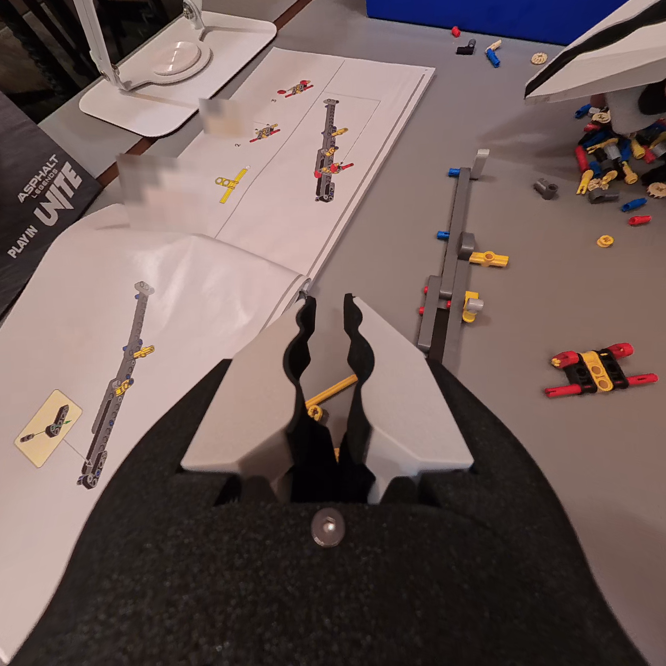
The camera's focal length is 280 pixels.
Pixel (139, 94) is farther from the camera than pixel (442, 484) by 268 mm.
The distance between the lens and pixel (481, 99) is 259 mm.
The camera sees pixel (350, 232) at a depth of 223 mm.
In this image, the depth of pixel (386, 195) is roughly 232 mm.
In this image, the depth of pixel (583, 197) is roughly 207 mm.
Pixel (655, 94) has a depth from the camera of 162 mm.
